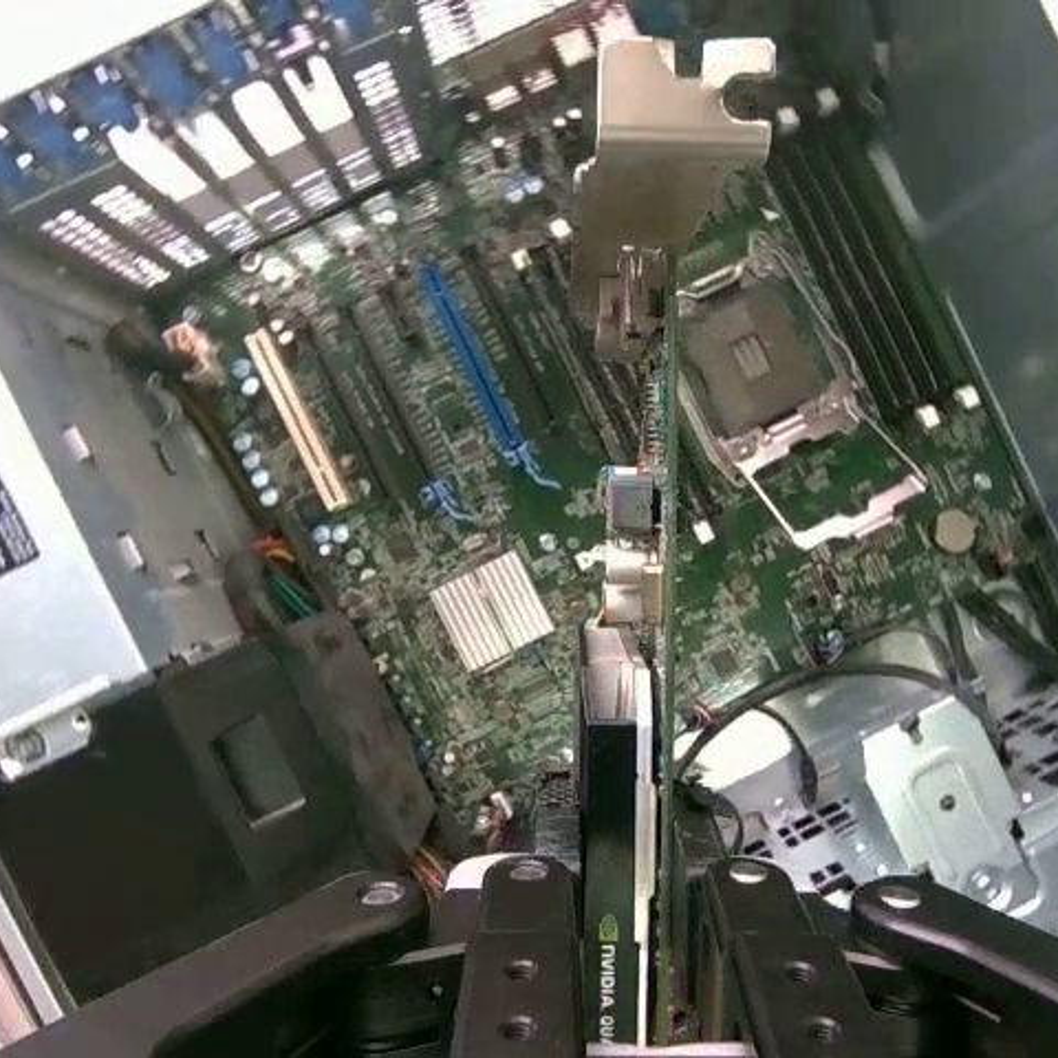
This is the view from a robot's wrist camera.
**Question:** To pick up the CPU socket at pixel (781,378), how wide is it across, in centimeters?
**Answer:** The span of the CPU socket at pixel (781,378) from edge to edge is 7.9 centimeters.

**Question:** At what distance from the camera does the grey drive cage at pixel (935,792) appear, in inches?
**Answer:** In this image, the depth of the grey drive cage at pixel (935,792) is roughly 12.8 inches.

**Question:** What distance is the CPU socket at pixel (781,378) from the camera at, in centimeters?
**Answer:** Along the camera's viewing axis, the CPU socket at pixel (781,378) is 39.8 centimeters out.

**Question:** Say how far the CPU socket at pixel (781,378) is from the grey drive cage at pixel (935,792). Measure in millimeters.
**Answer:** The CPU socket at pixel (781,378) and the grey drive cage at pixel (935,792) are 189 millimeters apart.

